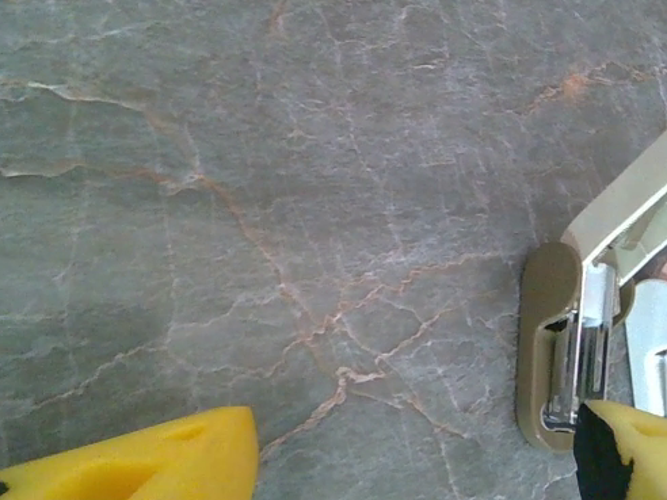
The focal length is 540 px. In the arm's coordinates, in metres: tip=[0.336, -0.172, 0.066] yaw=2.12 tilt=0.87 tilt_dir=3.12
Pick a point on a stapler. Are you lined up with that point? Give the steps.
Stapler: at (575, 286)
Where the gripper would land if lowered straight down: (303, 412)
Gap right in the picture: about 0.075 m
Gap up in the picture: about 0.035 m
Picture right, in the arm's axes = (cos(yaw), sin(yaw)) = (cos(2.12), sin(2.12)) = (-0.522, 0.853)
Picture up, in the arm's axes = (-sin(yaw), cos(yaw)) = (-0.853, -0.522)
Move = gap right * picture right + gap up * picture up = 0.075 * (-0.522, 0.853) + 0.035 * (-0.853, -0.522) = (-0.069, 0.046) m
Target = tip + move = (0.336, -0.172) + (-0.069, 0.046) = (0.267, -0.126) m
Length of the move = sqrt((-0.069)^2 + 0.046^2) = 0.083 m
Lined up (within 0.02 m)? 0.083 >= 0.02, so no
